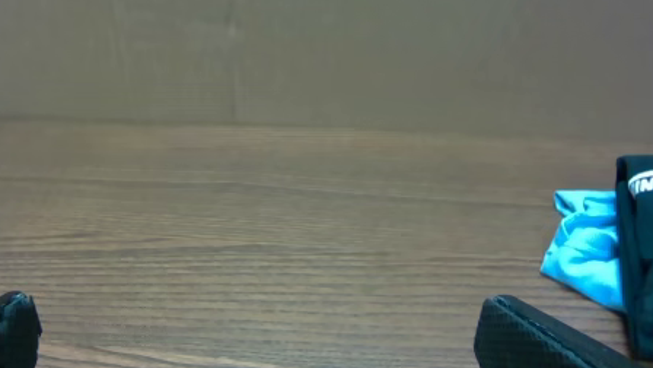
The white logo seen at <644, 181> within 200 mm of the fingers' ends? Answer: no
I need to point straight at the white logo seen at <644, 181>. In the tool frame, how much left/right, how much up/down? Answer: right by 290 mm and down by 99 mm
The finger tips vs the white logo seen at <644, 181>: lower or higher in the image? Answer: lower
